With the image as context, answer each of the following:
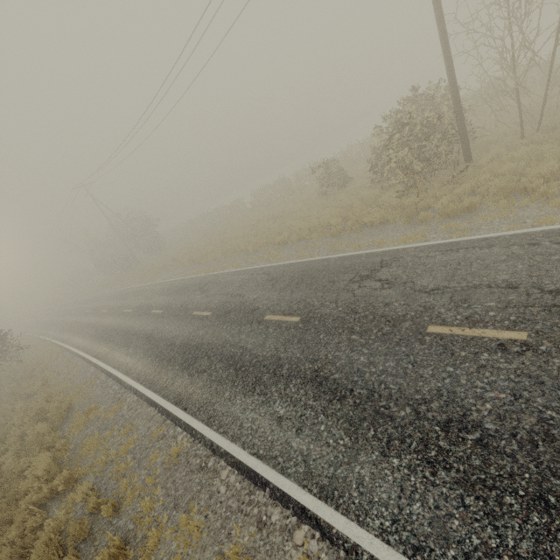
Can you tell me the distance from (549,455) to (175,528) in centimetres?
586

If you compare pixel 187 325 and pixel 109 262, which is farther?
pixel 109 262

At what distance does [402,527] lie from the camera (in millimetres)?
3467

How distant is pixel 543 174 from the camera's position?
8.04m

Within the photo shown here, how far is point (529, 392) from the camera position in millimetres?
3891

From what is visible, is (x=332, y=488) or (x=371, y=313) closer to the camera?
(x=332, y=488)

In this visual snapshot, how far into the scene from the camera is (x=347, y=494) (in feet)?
13.2

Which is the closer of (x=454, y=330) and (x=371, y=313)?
(x=454, y=330)

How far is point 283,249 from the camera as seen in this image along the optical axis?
48.8ft

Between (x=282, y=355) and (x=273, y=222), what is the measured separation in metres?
14.8

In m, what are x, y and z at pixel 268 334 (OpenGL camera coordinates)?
(-0.35, -1.62, -8.30)

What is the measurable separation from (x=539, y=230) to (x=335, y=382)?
19.6ft

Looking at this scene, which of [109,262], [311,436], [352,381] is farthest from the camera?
[109,262]

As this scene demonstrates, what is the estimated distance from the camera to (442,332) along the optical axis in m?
5.39

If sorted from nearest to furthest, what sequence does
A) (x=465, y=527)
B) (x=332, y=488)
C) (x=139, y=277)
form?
(x=465, y=527)
(x=332, y=488)
(x=139, y=277)

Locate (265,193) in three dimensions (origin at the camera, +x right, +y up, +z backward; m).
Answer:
(-1.45, 8.67, -28.16)

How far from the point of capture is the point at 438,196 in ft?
35.3

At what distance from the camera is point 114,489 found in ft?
21.7

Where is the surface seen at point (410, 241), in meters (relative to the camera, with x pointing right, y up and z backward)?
(4.24, 1.26, -9.08)

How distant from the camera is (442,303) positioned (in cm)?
600

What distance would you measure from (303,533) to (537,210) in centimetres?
917
